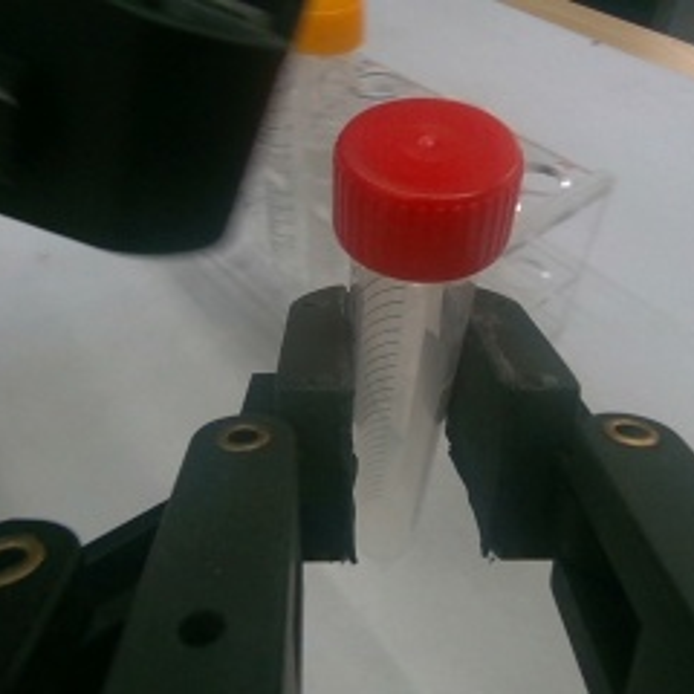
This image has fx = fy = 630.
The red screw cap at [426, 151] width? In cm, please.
In reality, the red screw cap at [426, 151] is 1.8cm wide.
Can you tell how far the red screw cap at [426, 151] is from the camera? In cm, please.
The distance from the camera to the red screw cap at [426, 151] is 6.4cm.
